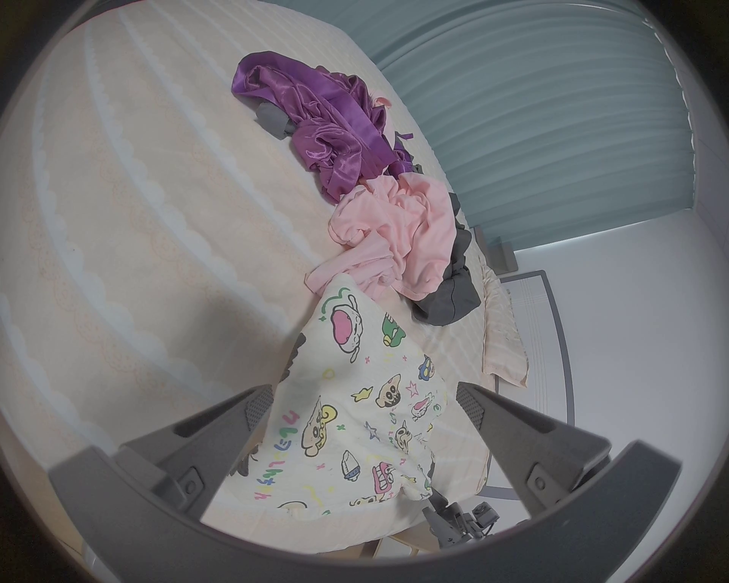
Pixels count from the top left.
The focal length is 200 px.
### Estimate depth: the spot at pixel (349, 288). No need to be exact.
19cm

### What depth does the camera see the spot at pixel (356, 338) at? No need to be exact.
18cm

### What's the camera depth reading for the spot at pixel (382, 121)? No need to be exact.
26cm

